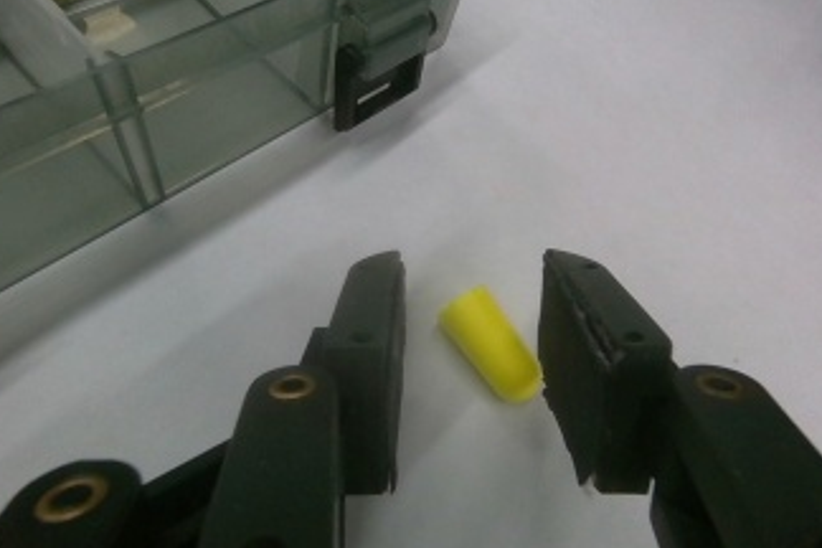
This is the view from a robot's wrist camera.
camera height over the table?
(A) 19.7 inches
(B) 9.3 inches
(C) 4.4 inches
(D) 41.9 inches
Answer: C
